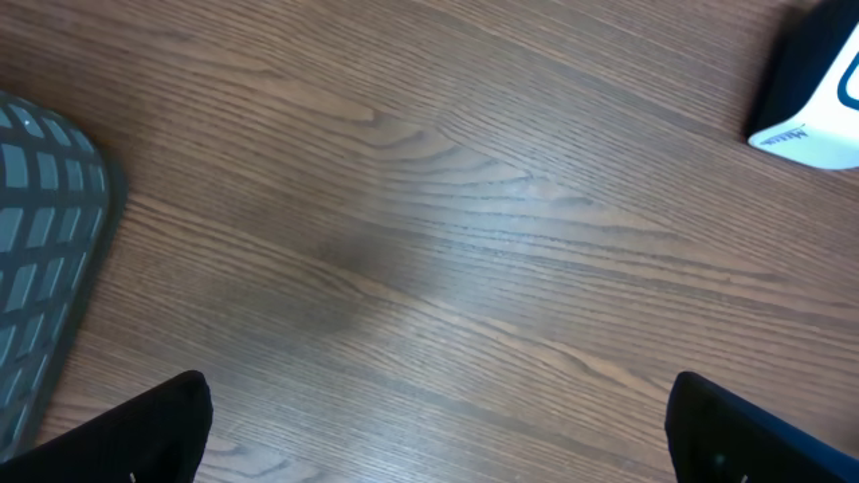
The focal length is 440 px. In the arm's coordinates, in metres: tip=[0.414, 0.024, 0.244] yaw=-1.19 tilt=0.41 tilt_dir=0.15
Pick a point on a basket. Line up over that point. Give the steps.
Basket: at (39, 242)
Where the gripper would land: (397, 268)
Error right in the picture ~ -0.196 m
Error up in the picture ~ 0.025 m
Picture right, in the arm's axes = (cos(yaw), sin(yaw)) = (cos(-1.19), sin(-1.19)) = (0.372, -0.928)
Picture up, in the arm's axes = (-sin(yaw), cos(yaw)) = (0.928, 0.372)
Move = error right * picture right + error up * picture up = -0.196 * (0.372, -0.928) + 0.025 * (0.928, 0.372) = (-0.050, 0.191) m
New position = tip + move = (0.414, 0.024) + (-0.050, 0.191) = (0.364, 0.215) m
Distance to move = sqrt((-0.050)**2 + 0.191**2) = 0.197 m
Lined up already (within 0.02 m)? 0.197 >= 0.02, so no
